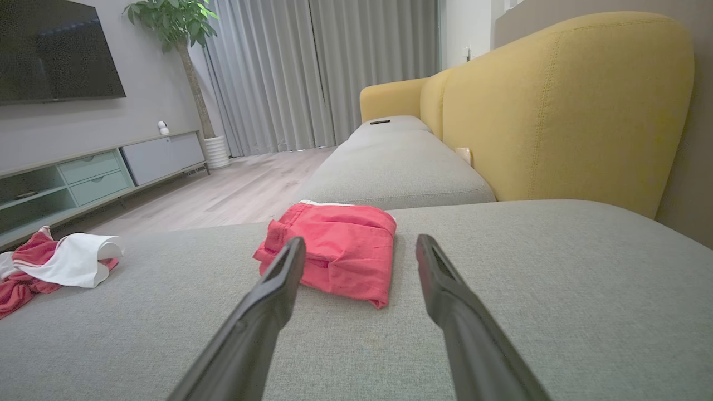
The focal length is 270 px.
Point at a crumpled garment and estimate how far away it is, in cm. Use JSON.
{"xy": [56, 265], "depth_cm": 38.6}
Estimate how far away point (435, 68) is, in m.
3.394
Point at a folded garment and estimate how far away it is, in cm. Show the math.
Position in the image: (340, 248)
Edges: (267, 227), (392, 262)
Size in pixels = √((392 − 267)² + (262 − 227)²) = 130 px
True size ≈ 13.9 cm
Depth = focal length × true size / size in pixels = 270 × 13.9 / 130 = 28.9 cm
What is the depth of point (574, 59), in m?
0.485
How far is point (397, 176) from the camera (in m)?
0.756
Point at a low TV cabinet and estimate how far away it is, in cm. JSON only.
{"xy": [100, 172], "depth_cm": 191.6}
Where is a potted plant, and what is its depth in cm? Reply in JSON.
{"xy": [179, 33], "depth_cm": 284.7}
